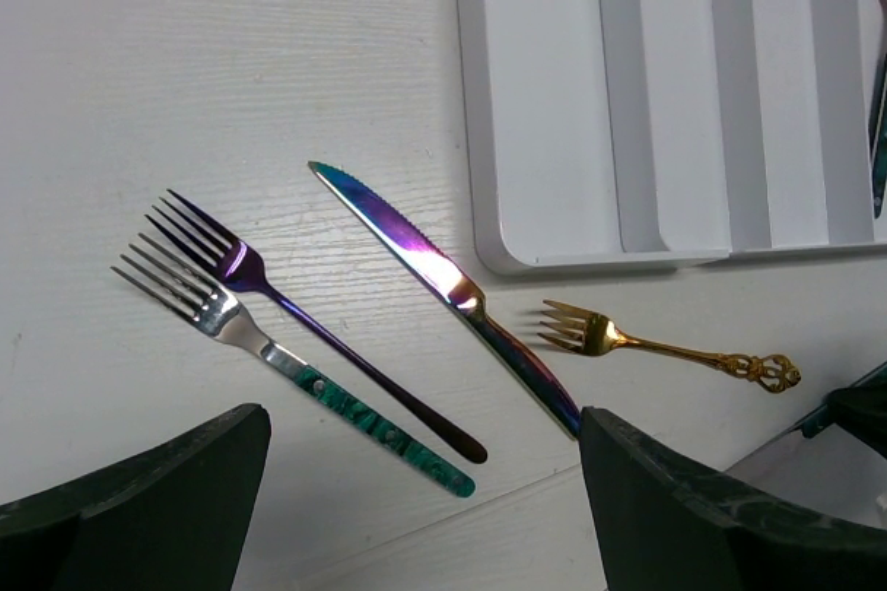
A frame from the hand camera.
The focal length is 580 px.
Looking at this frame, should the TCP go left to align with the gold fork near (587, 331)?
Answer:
No.
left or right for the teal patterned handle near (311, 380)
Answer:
left
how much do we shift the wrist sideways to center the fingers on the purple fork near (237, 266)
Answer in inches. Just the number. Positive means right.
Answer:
-3.9
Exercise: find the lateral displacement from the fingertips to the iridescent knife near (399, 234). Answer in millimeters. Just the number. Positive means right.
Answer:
-19
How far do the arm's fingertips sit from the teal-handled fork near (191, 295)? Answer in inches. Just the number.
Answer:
7.4
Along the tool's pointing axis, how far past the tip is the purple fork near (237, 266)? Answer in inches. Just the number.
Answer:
5.4
